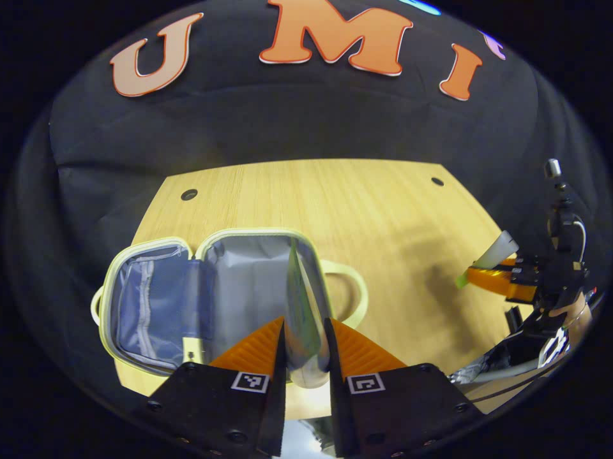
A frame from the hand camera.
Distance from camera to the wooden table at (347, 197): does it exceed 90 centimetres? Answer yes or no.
No
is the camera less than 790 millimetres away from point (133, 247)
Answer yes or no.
Yes
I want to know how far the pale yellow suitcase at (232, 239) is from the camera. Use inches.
15.1 inches
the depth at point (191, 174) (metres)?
0.629 metres
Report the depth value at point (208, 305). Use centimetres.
30.3 centimetres
